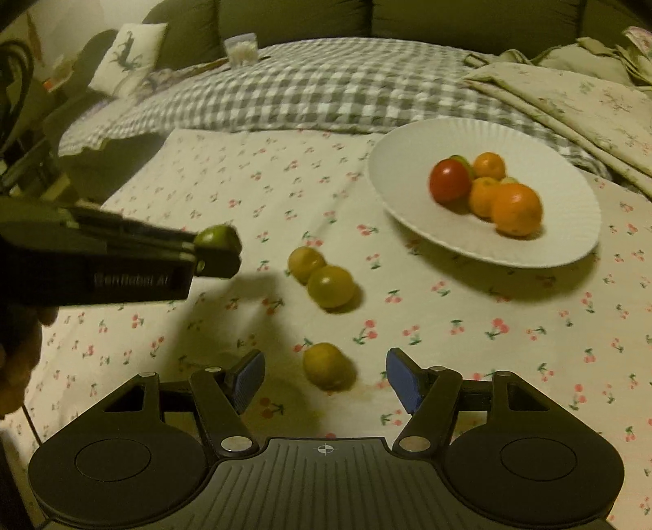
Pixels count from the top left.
Input: What's the z-distance of the yellow fruit at (328, 367) from the camera?
Output: 0.163m.
Input: is the white plate at (408, 143) further away than 0.2m from cam
Output: Yes.
Input: Order the spot at (420, 36) and the red fruit at (448, 179) by distance to the camera: which is closest?
Output: The red fruit at (448, 179).
Input: Tell me the distance between the camera and the spot at (486, 462).
Output: 0.047m.
Input: Less than 0.1m from the camera: is that where the spot at (502, 135) is?
Output: No.
Input: Work out which of the spot at (532, 74) and the spot at (76, 318) is closer to the camera.
Output: The spot at (76, 318).
Input: how far away is the spot at (486, 462) from the yellow fruit at (328, 367)
Output: 0.120m.
